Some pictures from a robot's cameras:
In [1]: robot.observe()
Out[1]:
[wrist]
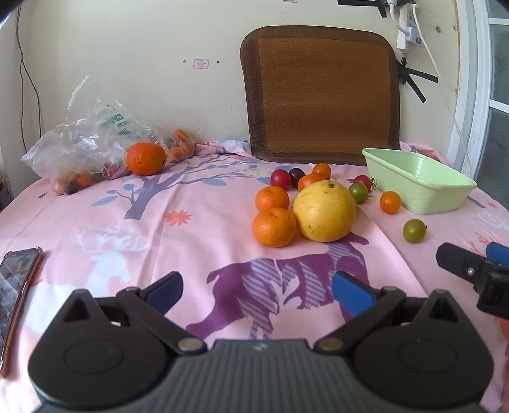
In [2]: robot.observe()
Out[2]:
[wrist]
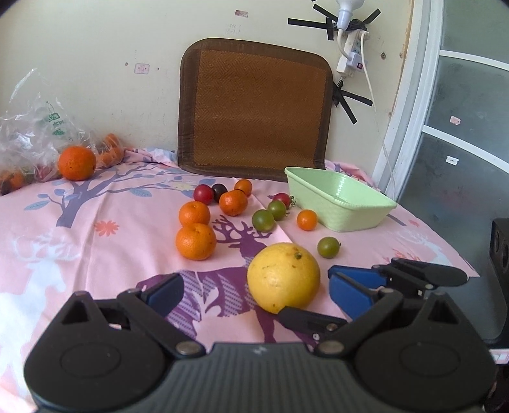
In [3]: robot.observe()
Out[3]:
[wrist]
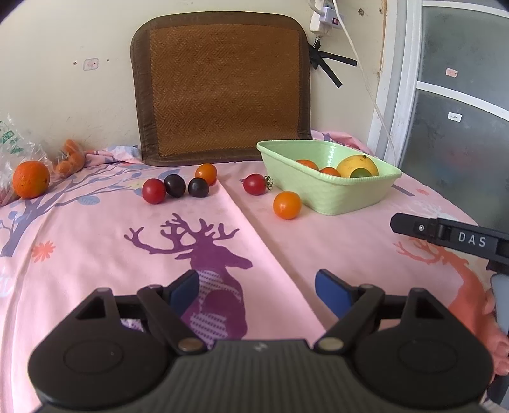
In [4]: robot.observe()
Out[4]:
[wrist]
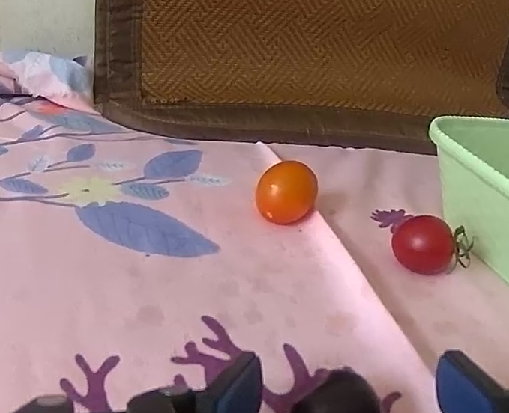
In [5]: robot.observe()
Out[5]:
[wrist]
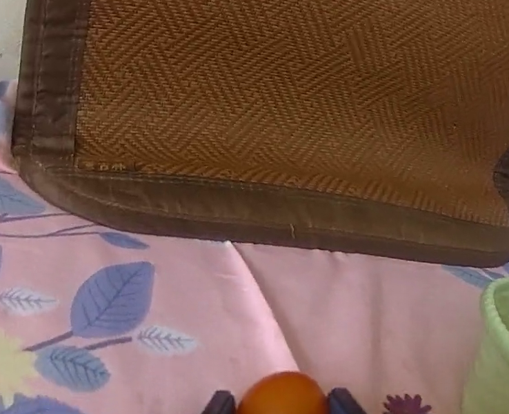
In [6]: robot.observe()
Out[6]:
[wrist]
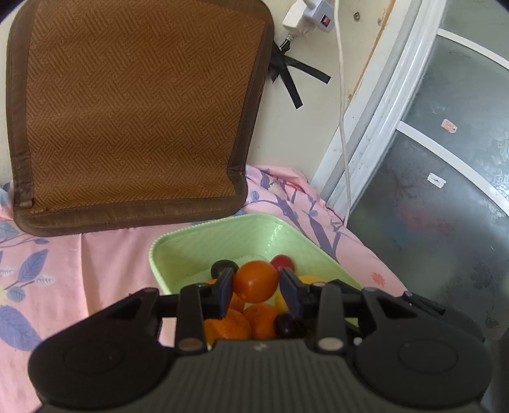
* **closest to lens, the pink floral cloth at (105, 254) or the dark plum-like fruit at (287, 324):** the dark plum-like fruit
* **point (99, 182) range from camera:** 10.8 in
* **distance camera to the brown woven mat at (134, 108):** 9.8 in
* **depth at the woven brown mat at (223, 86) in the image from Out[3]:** 16.9 in
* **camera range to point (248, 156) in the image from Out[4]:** 13.7 in
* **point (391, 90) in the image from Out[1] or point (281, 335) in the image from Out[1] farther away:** point (391, 90) in the image from Out[1]
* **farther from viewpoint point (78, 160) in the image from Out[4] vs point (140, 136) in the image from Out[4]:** point (140, 136) in the image from Out[4]
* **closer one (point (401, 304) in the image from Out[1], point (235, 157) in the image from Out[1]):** point (401, 304) in the image from Out[1]
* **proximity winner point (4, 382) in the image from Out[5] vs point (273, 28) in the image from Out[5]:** point (4, 382) in the image from Out[5]
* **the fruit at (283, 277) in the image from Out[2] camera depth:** 7.0 in
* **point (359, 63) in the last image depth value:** 16.8 in
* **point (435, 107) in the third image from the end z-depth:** 17.8 in
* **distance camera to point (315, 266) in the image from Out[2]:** 7.5 in
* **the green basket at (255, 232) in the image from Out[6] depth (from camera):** 11.0 in
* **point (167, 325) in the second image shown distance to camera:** 2.7 in
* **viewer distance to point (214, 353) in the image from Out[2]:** 2.1 in
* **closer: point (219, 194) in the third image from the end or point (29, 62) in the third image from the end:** point (219, 194) in the third image from the end
